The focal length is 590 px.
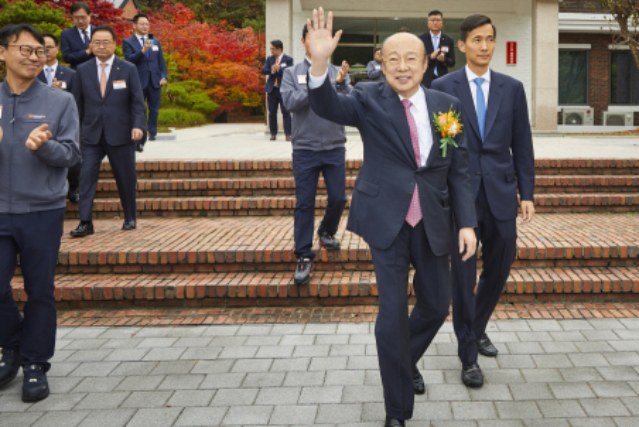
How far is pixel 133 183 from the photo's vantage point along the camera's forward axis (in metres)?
6.59

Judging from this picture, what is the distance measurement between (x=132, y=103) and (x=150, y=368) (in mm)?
3343

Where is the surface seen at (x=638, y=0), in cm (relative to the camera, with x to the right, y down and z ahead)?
(1060, -707, 1845)

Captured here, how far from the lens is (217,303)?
17.2ft

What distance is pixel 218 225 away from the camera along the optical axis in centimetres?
673

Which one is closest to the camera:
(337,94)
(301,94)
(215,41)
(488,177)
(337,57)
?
(337,94)

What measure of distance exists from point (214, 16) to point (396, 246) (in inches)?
1254

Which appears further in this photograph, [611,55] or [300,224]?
[611,55]

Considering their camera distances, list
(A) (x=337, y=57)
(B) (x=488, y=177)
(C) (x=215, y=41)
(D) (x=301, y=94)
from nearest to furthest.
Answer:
(B) (x=488, y=177) < (D) (x=301, y=94) < (A) (x=337, y=57) < (C) (x=215, y=41)

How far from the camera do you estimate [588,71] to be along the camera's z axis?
23477mm

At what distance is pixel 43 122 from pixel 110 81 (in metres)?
2.79

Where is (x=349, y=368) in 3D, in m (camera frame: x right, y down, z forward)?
(0.20, 1.00, 3.87)

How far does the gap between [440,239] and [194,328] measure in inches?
99.6

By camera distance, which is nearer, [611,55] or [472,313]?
[472,313]

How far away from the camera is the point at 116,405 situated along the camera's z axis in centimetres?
351

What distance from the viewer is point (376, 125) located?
2945 mm

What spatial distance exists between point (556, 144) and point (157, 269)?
30.7ft

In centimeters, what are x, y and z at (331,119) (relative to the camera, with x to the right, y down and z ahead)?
(6, -47, 291)

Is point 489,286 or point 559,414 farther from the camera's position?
point 489,286

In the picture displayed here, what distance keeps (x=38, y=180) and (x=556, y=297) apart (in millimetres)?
4082

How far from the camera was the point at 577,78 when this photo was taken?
23608 mm

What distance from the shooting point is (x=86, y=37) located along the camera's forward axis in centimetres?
794

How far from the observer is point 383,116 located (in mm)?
2913
